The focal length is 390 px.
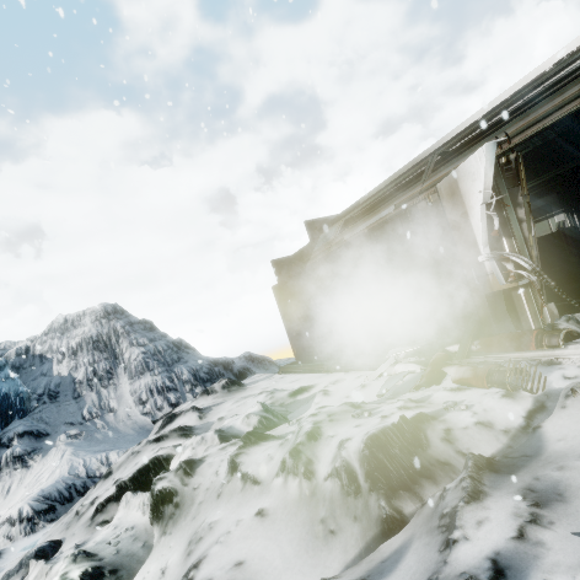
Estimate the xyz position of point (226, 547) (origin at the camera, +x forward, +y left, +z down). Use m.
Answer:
(3.82, 0.62, 2.58)

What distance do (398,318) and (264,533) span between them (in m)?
5.43

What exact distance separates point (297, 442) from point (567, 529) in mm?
2679

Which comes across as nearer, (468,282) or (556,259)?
(468,282)

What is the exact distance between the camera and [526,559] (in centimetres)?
194

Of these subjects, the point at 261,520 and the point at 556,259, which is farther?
the point at 556,259

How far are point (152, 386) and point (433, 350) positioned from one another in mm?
10256

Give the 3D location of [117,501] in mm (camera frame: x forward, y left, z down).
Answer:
(6817, 2973, 3701)

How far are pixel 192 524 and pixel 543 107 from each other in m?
7.25

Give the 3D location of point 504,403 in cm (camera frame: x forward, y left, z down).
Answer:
(405, -233, 124)

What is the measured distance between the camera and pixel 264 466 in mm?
4720

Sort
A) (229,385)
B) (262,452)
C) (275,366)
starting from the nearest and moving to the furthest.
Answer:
(262,452) < (229,385) < (275,366)

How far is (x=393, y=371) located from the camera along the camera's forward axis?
22.7 ft

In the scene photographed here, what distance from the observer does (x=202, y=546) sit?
13.8 feet

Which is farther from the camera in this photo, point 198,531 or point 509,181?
point 509,181

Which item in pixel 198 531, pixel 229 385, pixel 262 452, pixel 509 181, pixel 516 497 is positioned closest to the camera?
pixel 516 497

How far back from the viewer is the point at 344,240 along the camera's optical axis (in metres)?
9.97

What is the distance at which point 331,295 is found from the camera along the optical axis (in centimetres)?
1040

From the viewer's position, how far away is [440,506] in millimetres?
2819

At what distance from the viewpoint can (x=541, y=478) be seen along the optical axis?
2.72 meters

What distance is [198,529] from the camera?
4.57 meters

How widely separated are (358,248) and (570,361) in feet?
16.7

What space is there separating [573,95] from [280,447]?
5.82m
